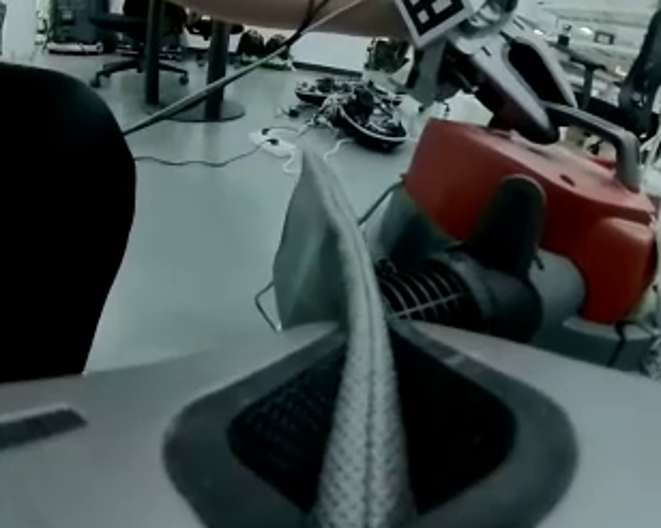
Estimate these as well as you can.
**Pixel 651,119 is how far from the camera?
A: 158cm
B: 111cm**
B

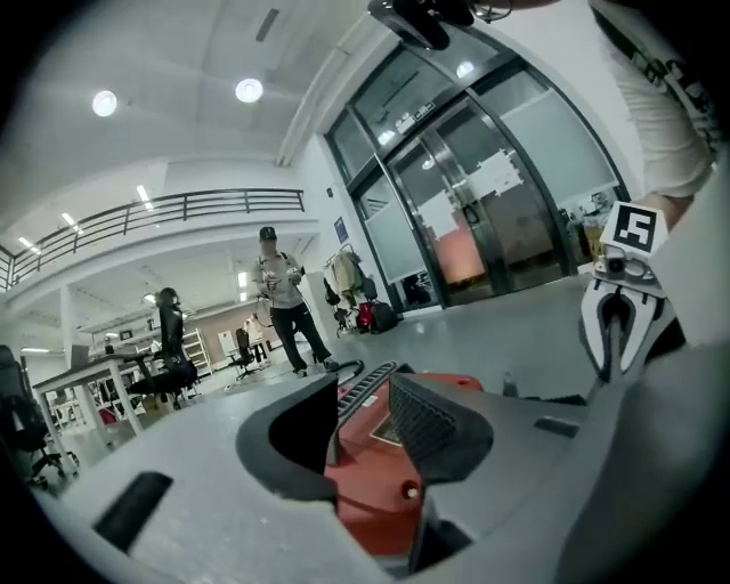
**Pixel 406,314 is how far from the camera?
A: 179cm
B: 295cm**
B

